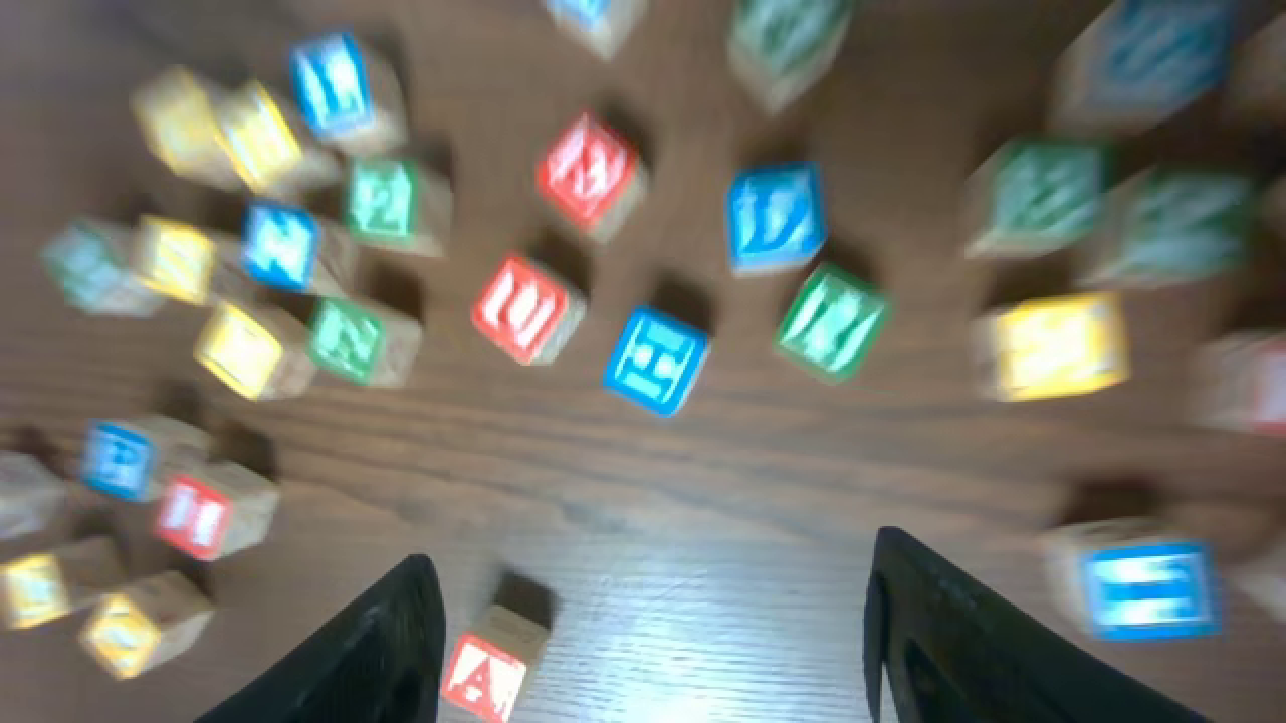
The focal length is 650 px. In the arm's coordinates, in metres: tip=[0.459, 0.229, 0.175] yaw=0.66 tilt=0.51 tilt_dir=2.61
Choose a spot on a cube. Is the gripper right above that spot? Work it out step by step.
Cube: at (664, 348)
Where the gripper would land: (725, 462)
Gap right in the picture: about -0.020 m
Gap up in the picture: about 0.046 m
Picture right, in the arm's axes = (cos(yaw), sin(yaw)) = (cos(0.66), sin(0.66)) = (0.790, 0.613)
Picture up, in the arm's axes = (-sin(yaw), cos(yaw)) = (-0.613, 0.790)
Move = gap right * picture right + gap up * picture up = -0.020 * (0.790, 0.613) + 0.046 * (-0.613, 0.790) = (-0.044, 0.024) m
Target = tip + move = (0.459, 0.229) + (-0.044, 0.024) = (0.415, 0.253) m
Length of the move = sqrt((-0.044)^2 + 0.024^2) = 0.050 m
Lined up (within 0.02 m)? 0.050 >= 0.02, so no
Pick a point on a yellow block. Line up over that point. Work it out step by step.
Yellow block: at (1059, 334)
Where the gripper would land: (725, 462)
Gap right in the picture: about 0.113 m
Gap up in the picture: about 0.050 m
Picture right, in the arm's axes = (cos(yaw), sin(yaw)) = (cos(0.66), sin(0.66)) = (0.790, 0.613)
Picture up, in the arm's axes = (-sin(yaw), cos(yaw)) = (-0.613, 0.790)
Move = gap right * picture right + gap up * picture up = 0.113 * (0.790, 0.613) + 0.050 * (-0.613, 0.790) = (0.059, 0.109) m
Target = tip + move = (0.459, 0.229) + (0.059, 0.109) = (0.518, 0.338) m
Length of the move = sqrt(0.059^2 + 0.109^2) = 0.124 m
Lined up before the move (within 0.02 m)? 0.124 >= 0.02, so no
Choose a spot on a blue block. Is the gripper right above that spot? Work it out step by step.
Blue block: at (1150, 581)
Where the gripper would land: (725, 462)
Gap right in the picture: about 0.141 m
Gap up in the picture: about -0.031 m
Picture right, in the arm's axes = (cos(yaw), sin(yaw)) = (cos(0.66), sin(0.66)) = (0.790, 0.613)
Picture up, in the arm's axes = (-sin(yaw), cos(yaw)) = (-0.613, 0.790)
Move = gap right * picture right + gap up * picture up = 0.141 * (0.790, 0.613) + (-0.031) * (-0.613, 0.790) = (0.130, 0.062) m
Target = tip + move = (0.459, 0.229) + (0.130, 0.062) = (0.589, 0.291) m
Length of the move = sqrt(0.130^2 + 0.062^2) = 0.144 m
Lined up (within 0.02 m)? 0.144 >= 0.02, so no
